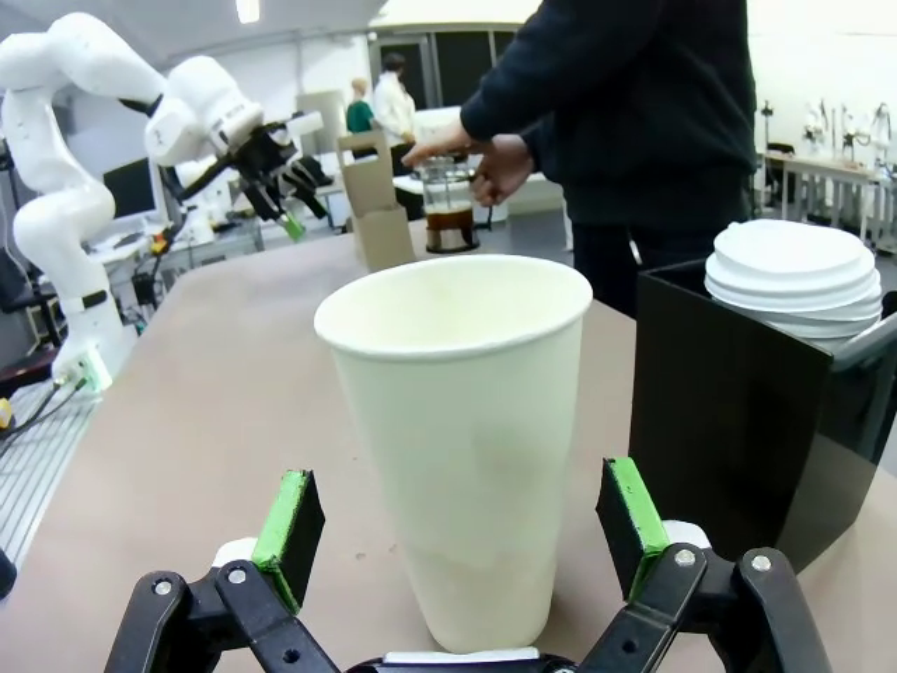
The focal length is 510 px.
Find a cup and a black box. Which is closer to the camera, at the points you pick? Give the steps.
Cup: at (456, 349), depth: about 12.7 cm
Black box: at (761, 428), depth: about 17.6 cm
Compare the depths: 12.7 < 17.6
Closer: cup
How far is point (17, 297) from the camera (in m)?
2.172
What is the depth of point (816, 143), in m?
3.566
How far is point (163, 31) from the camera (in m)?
3.814
